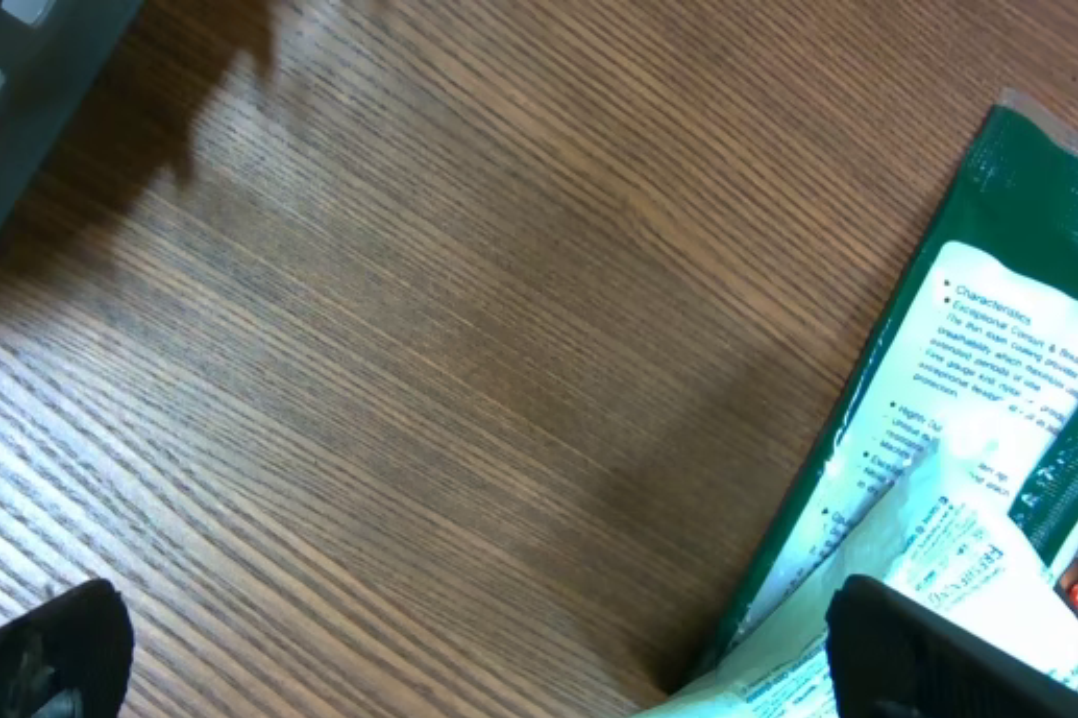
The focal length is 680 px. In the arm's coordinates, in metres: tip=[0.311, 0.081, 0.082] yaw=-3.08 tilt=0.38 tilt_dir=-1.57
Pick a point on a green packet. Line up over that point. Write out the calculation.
Green packet: at (1012, 330)
Going straight down, the gripper lands at: (472, 473)
Gap right in the image ≈ 0.141 m
Gap up in the image ≈ 0.041 m
Image right, in the arm's axes = (cos(yaw), sin(yaw)) = (cos(-3.08), sin(-3.08)) = (-0.998, -0.062)
Image up, in the arm's axes = (-sin(yaw), cos(yaw)) = (0.062, -0.998)
Move = gap right * image right + gap up * image up = 0.141 * (-0.998, -0.062) + 0.041 * (0.062, -0.998) = (-0.138, -0.050) m
Goal = tip + move = (0.311, 0.081) + (-0.138, -0.050) = (0.173, 0.031) m
Distance to move = sqrt((-0.138)^2 + (-0.050)^2) = 0.147 m
Lined up before moving (within 0.02 m)? 0.147 >= 0.02, so no
